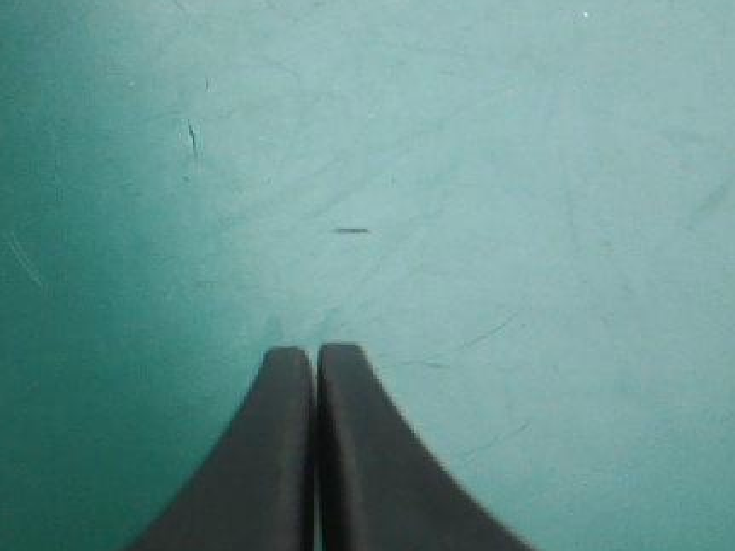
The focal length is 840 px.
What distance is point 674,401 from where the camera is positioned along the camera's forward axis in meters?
0.224

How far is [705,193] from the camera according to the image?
233mm

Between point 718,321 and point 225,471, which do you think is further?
point 718,321

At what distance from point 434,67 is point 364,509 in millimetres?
174

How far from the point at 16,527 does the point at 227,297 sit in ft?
0.237

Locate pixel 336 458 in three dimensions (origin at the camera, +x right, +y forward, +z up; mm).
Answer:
(-3, 91, -19)

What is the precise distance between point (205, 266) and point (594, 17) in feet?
0.427

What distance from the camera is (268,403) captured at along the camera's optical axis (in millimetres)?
99

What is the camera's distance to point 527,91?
234mm

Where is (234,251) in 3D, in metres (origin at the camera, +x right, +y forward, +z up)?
(-0.035, 0.218, 0.006)

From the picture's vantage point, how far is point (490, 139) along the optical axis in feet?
0.756

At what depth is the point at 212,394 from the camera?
21.2 centimetres

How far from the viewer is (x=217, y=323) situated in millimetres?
215

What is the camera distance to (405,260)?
0.728ft

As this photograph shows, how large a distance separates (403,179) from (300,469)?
14.7cm

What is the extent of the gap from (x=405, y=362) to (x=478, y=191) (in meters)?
0.050

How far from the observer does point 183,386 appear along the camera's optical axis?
0.211 m

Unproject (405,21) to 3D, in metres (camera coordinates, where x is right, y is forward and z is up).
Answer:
(0.011, 0.235, 0.072)

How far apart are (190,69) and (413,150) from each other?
0.066m
